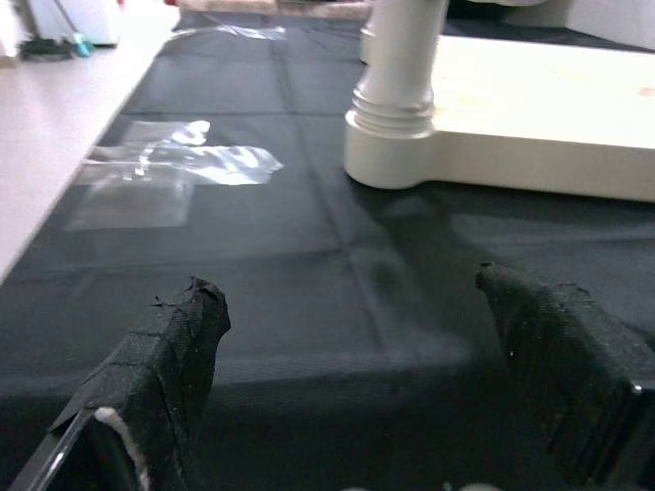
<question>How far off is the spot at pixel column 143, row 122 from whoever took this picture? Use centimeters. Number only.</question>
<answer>32.9</answer>
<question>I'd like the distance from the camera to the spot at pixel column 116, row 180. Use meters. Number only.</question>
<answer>0.257</answer>
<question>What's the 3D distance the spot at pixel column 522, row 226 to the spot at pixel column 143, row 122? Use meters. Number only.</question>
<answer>0.291</answer>
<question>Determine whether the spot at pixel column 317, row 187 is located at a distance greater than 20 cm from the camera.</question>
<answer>yep</answer>
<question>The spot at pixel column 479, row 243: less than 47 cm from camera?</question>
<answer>yep</answer>
